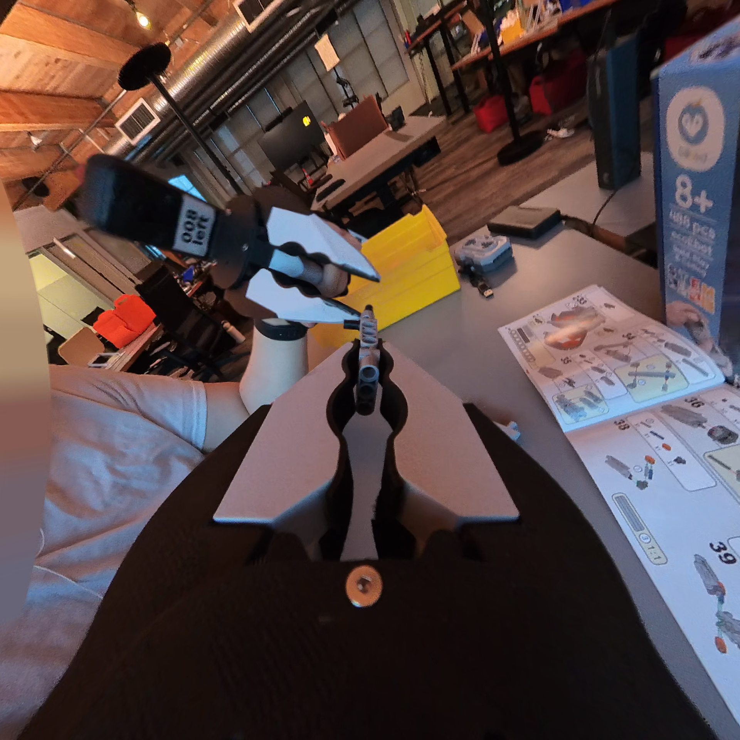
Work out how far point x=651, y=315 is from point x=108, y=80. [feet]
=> 26.0
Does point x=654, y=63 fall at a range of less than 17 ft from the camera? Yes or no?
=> yes
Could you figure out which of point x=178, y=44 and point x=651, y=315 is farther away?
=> point x=178, y=44
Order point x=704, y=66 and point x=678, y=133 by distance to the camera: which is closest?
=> point x=704, y=66
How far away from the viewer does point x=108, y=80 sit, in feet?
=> 16.3
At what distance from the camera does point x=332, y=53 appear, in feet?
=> 15.0
